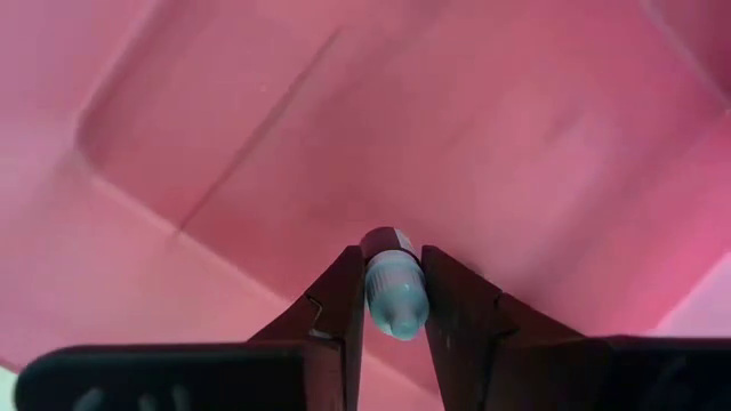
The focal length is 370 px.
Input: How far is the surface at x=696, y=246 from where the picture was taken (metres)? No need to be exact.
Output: 0.16m, roughly.
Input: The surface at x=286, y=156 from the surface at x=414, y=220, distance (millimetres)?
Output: Just about 53mm.
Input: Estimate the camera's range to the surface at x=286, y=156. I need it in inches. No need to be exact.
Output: Around 5in.
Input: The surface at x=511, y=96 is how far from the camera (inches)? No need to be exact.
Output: 5in.
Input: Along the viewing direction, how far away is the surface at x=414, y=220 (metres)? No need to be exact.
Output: Approximately 0.14m.
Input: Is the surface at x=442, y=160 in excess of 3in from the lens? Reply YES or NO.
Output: YES
